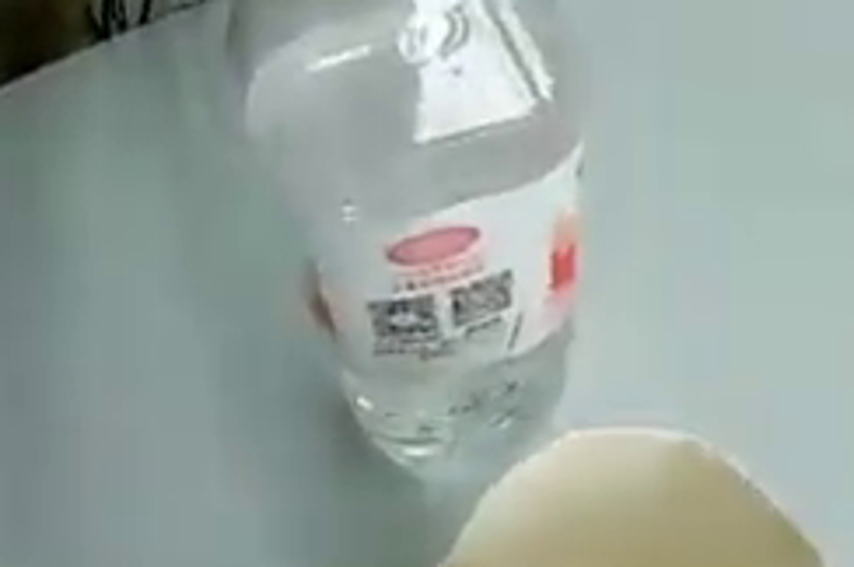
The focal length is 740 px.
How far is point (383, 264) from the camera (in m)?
0.111
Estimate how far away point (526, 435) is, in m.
0.188
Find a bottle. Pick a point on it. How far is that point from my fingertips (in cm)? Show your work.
Where the fingertips would meet: pixel (478, 562), depth ≈ 12.8 cm
Bottle: pixel (393, 40), depth ≈ 9.2 cm
Forward = object depth - fingertip depth = 9.2 - 12.8 = -3.6 cm
Right of the fingertips ≈ -1.4 cm
Down from the fingertips ≈ -8.4 cm
Distance = sqrt(forward^2 + right^2 + down^2) = sqrt((-3.6)^2 + (-1.4)^2 + (-8.4)^2) = 9.2 cm
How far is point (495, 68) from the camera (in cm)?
9.9
